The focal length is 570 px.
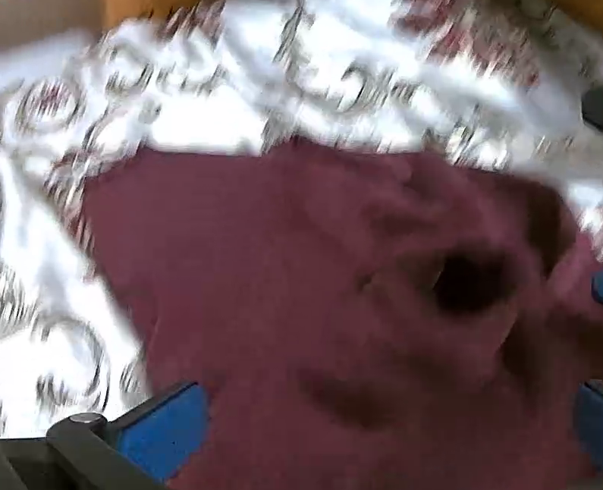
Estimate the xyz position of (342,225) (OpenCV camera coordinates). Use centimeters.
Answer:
(2.5, -1.2, 35.2)

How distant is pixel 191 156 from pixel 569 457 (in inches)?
11.25

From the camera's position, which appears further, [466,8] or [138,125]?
[466,8]

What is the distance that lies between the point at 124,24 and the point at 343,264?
1.145 feet

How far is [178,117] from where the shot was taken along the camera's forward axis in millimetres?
415

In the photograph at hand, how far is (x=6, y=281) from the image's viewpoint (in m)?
0.303

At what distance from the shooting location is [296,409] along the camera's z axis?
0.254 meters

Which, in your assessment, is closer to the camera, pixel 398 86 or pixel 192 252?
pixel 192 252

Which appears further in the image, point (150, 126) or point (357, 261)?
point (150, 126)

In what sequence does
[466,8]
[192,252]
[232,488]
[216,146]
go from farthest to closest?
[466,8] → [216,146] → [192,252] → [232,488]

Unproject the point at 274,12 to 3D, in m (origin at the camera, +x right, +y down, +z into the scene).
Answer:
(-0.029, -0.207, 0.480)

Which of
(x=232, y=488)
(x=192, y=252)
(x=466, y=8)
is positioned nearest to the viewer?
(x=232, y=488)

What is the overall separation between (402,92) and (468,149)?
0.073 m

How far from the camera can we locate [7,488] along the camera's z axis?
0.070m

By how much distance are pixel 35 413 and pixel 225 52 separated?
0.326 meters

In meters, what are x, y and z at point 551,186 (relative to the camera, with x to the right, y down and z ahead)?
(0.158, -0.038, 0.337)

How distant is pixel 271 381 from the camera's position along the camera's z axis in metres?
0.264

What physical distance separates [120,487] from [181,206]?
0.277 meters

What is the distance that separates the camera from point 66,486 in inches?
3.45

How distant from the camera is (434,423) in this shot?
0.249 m

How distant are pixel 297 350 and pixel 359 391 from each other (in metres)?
0.038

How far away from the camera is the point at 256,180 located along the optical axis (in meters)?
0.366

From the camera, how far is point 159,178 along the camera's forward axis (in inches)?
13.87
